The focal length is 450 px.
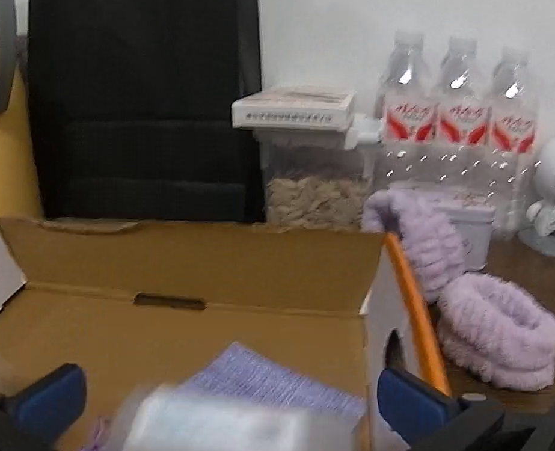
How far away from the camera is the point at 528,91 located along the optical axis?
438mm

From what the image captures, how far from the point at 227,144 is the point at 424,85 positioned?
0.229 meters

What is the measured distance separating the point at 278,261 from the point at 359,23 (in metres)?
0.317

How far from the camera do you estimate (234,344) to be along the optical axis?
0.935ft

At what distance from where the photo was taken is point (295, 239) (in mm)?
314

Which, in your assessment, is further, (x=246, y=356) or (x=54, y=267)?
(x=54, y=267)

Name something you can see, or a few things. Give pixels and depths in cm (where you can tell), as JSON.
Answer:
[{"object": "clear plastic container", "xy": [233, 436]}, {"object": "purple fluffy bands", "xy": [498, 334]}, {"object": "purple cloth", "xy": [263, 381], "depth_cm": 25.2}]

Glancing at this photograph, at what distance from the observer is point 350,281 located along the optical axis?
32.2cm

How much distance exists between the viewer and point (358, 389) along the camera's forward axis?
0.852ft

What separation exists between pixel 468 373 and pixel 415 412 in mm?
199

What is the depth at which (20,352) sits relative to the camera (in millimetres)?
274

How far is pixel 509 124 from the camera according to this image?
17.39 inches

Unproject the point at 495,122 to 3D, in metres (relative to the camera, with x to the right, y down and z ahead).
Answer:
(0.243, -0.117, 0.447)

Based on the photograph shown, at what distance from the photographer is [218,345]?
299 mm

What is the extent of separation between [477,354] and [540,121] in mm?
362

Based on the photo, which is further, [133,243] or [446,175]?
[446,175]

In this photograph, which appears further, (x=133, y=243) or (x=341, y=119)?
(x=341, y=119)

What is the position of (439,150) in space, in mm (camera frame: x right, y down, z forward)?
(177, -83, 464)
